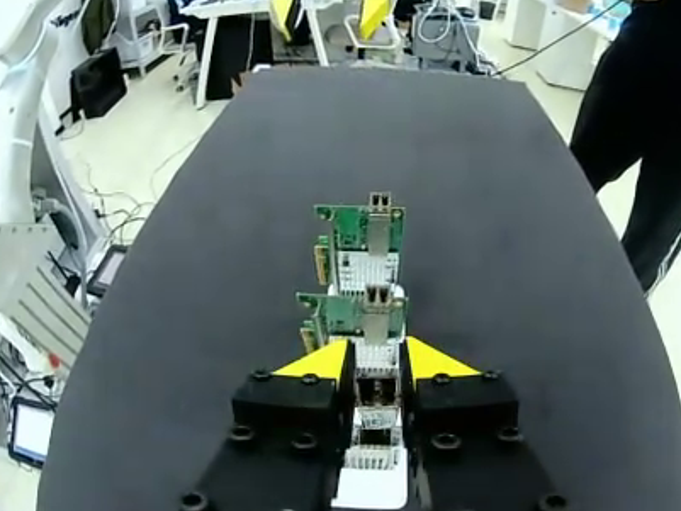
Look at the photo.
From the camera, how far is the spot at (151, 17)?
115 inches.

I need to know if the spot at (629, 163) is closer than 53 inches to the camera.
Yes.

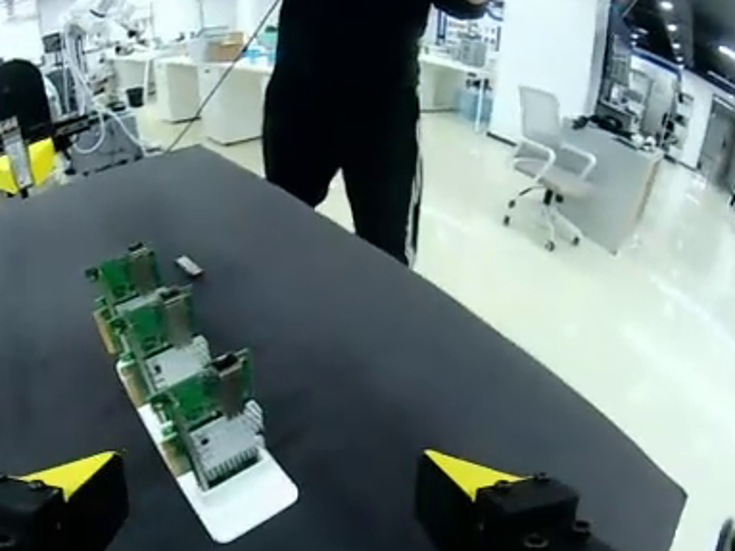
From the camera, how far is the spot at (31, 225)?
22 inches.

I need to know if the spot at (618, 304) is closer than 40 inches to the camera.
No.

